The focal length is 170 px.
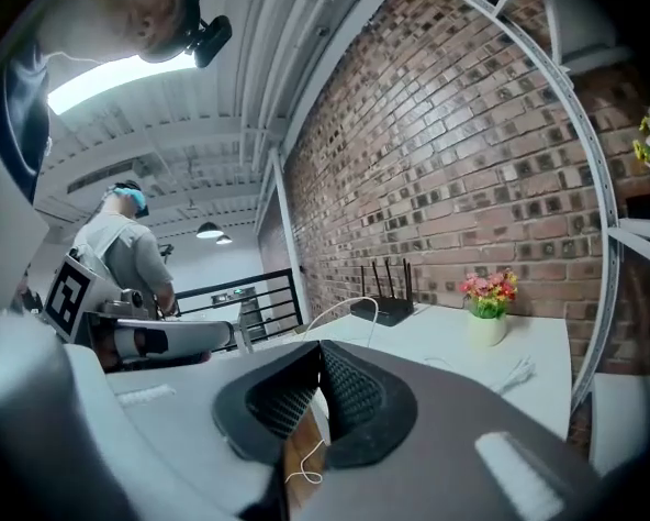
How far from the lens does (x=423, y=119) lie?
47.9 centimetres

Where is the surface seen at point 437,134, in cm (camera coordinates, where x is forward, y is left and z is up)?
(45.9, -41.9, 46.7)

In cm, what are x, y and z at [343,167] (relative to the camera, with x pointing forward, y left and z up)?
(98.7, -11.7, 59.9)

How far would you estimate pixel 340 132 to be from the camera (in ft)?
2.987

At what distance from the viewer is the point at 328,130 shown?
1006 mm

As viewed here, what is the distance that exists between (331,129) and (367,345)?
1.296 metres

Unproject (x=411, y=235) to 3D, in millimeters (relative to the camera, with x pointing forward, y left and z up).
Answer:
(686, -383, 110)

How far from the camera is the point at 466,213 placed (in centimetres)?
46.1

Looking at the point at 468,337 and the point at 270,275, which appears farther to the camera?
the point at 270,275

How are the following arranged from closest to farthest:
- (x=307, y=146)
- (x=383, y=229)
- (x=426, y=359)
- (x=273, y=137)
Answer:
1. (x=426, y=359)
2. (x=383, y=229)
3. (x=307, y=146)
4. (x=273, y=137)

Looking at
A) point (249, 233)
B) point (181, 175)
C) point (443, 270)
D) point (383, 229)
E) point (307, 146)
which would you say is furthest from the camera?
point (249, 233)

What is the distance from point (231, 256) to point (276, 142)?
3438 millimetres

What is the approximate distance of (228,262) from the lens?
421.1cm

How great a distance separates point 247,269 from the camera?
4.300m

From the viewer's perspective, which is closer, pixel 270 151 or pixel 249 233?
pixel 270 151

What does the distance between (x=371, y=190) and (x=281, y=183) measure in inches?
50.76

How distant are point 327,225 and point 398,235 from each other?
26.34 inches

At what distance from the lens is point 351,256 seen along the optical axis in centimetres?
111.6

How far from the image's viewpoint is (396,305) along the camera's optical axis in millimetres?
648

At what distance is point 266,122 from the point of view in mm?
1346

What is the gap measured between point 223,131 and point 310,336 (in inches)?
84.39

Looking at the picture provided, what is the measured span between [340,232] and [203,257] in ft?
14.452

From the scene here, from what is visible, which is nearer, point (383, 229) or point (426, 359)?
point (426, 359)
